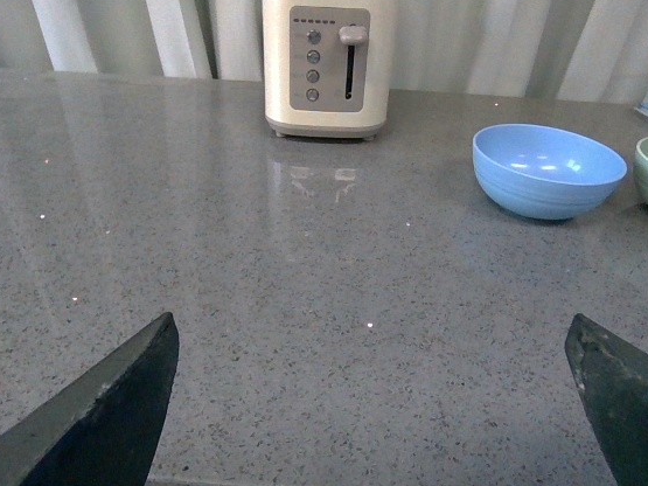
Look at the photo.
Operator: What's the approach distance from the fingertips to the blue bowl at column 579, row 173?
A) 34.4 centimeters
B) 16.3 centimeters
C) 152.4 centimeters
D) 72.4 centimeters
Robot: A) 34.4 centimeters
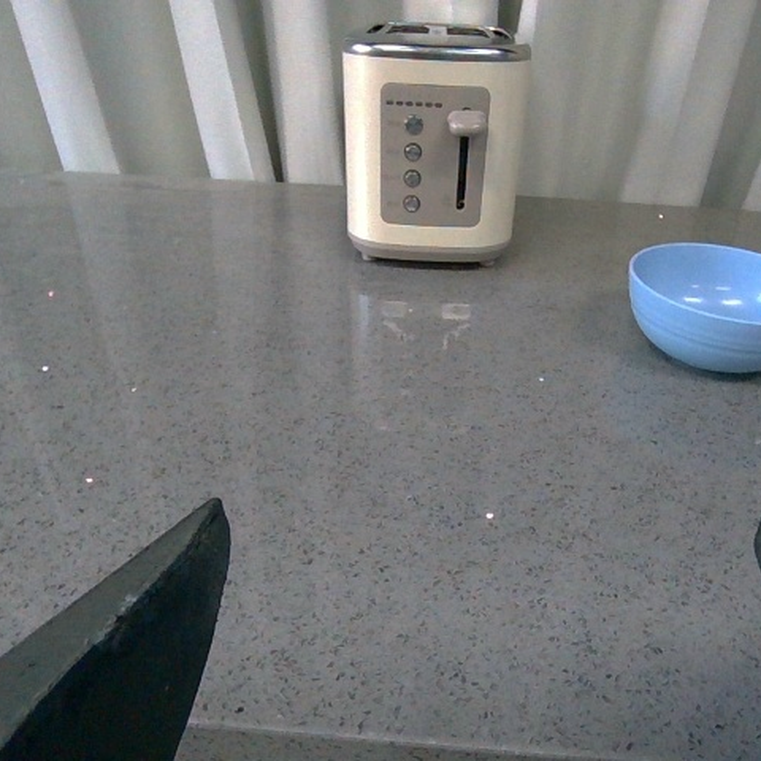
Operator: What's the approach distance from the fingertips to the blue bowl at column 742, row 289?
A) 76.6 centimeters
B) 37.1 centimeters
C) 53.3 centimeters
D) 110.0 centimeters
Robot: B) 37.1 centimeters
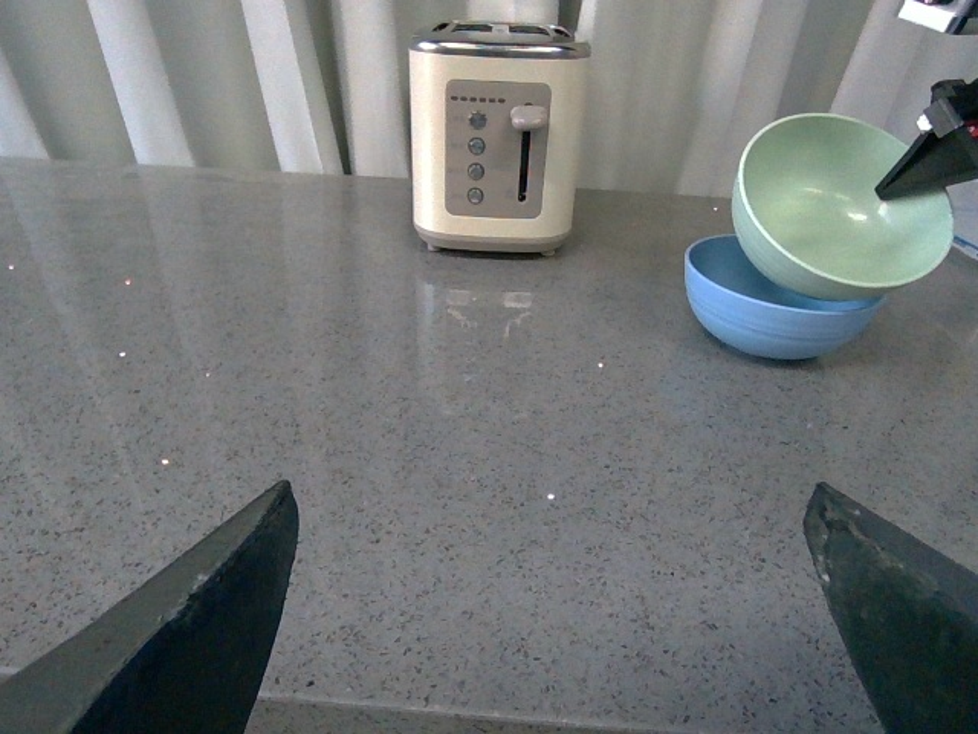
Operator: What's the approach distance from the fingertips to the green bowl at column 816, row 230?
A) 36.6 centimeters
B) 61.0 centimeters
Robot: A) 36.6 centimeters
